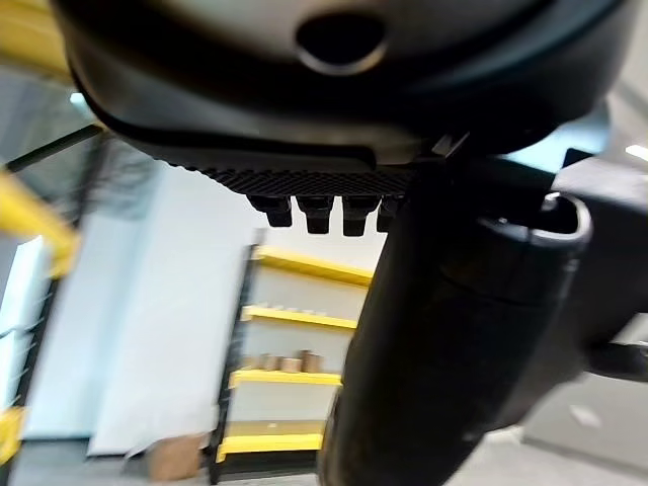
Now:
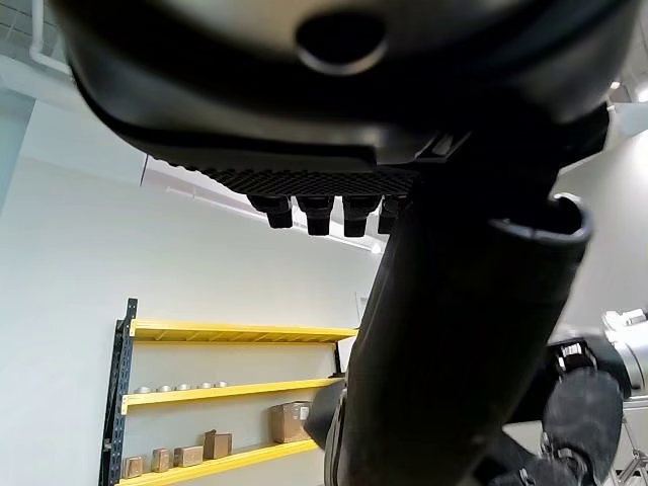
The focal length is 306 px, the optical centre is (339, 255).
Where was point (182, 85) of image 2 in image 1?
on the gripper
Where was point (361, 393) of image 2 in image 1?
on the gripper
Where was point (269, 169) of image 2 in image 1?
on the gripper
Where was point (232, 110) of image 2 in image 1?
on the gripper
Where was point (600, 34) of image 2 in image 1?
on the gripper
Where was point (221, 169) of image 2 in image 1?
on the gripper
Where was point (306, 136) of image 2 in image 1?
on the gripper
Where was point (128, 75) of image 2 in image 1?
on the gripper
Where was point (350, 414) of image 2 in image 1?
on the gripper
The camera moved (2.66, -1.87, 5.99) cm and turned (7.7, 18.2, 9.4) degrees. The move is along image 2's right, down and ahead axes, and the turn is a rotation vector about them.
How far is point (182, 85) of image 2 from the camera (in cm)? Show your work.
In image 1: it moves with the camera, so can't triangulate
Depth by eye ≈ 5.3 cm
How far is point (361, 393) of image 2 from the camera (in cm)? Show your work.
In image 1: it moves with the camera, so can't triangulate
Depth by eye ≈ 7.7 cm
